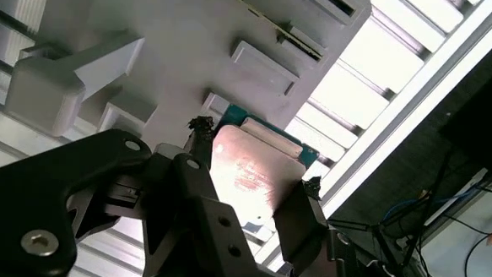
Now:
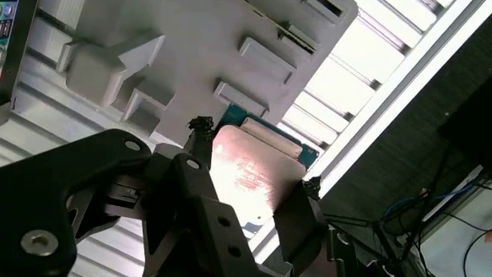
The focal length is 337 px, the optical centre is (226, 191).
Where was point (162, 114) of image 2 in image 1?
[142, 130]
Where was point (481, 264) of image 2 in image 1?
[482, 268]
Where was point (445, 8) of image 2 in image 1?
[473, 6]
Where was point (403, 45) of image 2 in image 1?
[423, 49]
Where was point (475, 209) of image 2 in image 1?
[477, 212]
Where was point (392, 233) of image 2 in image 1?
[392, 236]
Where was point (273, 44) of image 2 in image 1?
[271, 49]
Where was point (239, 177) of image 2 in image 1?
moved
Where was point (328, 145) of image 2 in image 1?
[334, 163]
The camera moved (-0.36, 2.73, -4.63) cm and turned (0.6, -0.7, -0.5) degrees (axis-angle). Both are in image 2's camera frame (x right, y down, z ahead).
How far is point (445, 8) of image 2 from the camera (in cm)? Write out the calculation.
Same point in image 1: (473, 6)
Lens distortion: small
Without the rotation = (473, 6) rotated by (-0.6, 0.7, 0.5) degrees = (480, 11)
Parallax in x = 480 - 445 = 35 px
Pixels from centre = 480 - 226 = 254 px
Depth = (focal length * move right - pixels from centre * move ahead) / parallax = (337 * (-0.36) - 254 * (-4.63)) / 35 = (-121.32 - (-1176.02)) / 35 = 1054.7 / 35 = 30.1 cm
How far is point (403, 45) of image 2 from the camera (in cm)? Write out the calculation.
Same point in image 1: (423, 49)
Lens distortion: small
Without the rotation = (423, 49) rotated by (-0.6, 0.7, 0.5) degrees = (429, 54)
Parallax in x = 429 - 403 = 26 px
Pixels from centre = 429 - 226 = 203 px
Depth = (focal length * move right - pixels from centre * move ahead) / parallax = (337 * (-0.36) - 203 * (-4.63)) / 26 = (-121.32 - (-939.89)) / 26 = 818.57 / 26 = 31.5 cm
